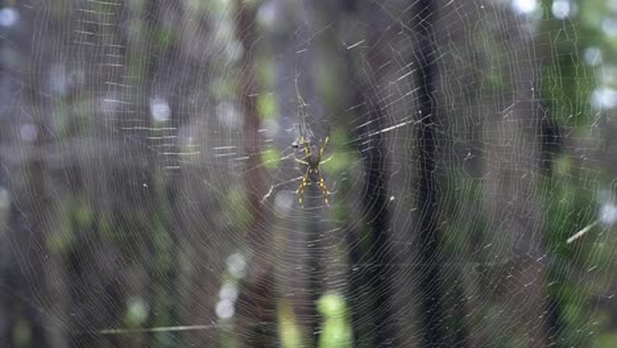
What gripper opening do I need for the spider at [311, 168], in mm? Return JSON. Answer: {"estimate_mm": 50}
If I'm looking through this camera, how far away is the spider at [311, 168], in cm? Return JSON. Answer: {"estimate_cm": 130.5}
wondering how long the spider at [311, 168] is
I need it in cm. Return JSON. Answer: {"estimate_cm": 9.5}
